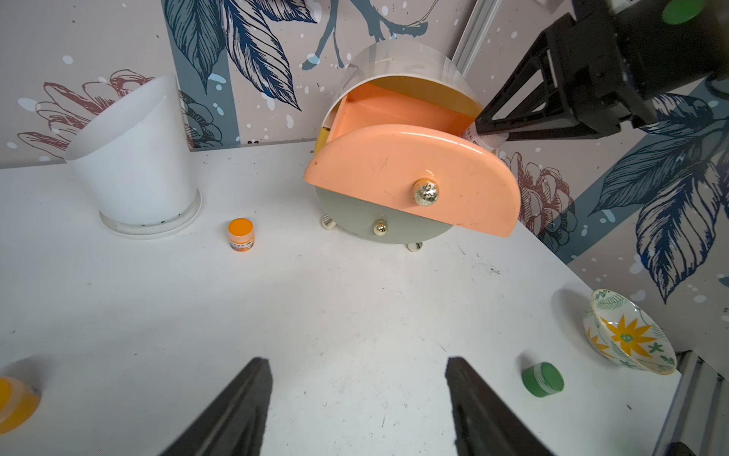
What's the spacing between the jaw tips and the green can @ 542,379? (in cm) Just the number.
35.8
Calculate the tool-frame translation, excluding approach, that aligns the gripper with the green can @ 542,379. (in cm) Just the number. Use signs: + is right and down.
(23.5, 22.8)
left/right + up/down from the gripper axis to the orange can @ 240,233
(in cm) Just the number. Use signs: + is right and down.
(-16.3, 8.3)
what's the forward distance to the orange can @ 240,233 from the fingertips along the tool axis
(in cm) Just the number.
24.6
